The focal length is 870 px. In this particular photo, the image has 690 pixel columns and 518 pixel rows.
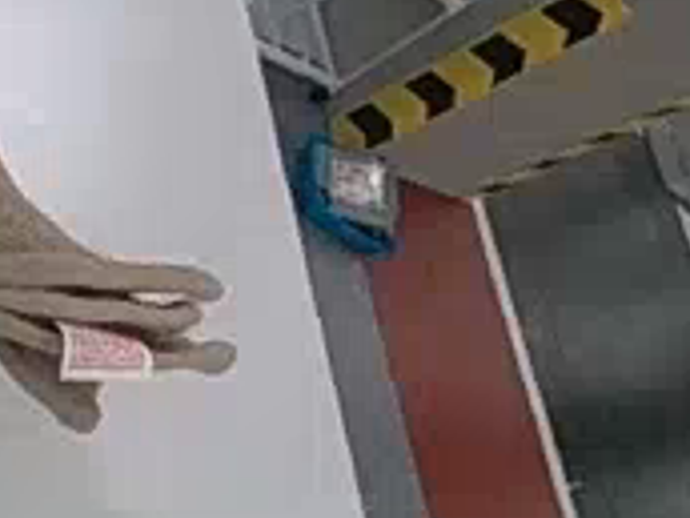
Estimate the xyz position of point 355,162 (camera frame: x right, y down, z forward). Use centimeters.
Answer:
(1.8, -24.0, 219.6)

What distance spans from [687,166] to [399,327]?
488.9 centimetres

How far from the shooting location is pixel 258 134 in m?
0.51

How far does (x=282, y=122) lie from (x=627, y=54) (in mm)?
875

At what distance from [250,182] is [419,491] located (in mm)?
1811

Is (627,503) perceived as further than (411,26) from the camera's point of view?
Yes

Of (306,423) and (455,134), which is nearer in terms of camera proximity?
(306,423)

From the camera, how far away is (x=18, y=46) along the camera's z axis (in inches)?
14.87

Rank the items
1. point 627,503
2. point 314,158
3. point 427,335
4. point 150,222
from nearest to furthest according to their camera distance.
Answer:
point 150,222, point 314,158, point 427,335, point 627,503

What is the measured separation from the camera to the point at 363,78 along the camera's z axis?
232.7 cm

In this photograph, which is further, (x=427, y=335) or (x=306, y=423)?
(x=427, y=335)

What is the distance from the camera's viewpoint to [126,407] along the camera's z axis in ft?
1.17

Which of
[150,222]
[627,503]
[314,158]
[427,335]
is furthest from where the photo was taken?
[627,503]

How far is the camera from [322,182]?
6.973 feet

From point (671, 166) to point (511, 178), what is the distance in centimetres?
406.1

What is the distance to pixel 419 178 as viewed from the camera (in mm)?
2693

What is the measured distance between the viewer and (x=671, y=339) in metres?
4.83

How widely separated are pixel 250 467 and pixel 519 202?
10.766 feet

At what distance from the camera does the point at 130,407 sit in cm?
35.8

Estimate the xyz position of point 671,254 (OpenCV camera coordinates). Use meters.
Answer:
(2.015, -0.022, 5.622)

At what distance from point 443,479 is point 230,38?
6.339 feet

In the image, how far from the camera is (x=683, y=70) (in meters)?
2.41

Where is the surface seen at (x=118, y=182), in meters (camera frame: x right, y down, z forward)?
(-0.106, -0.036, 0.399)
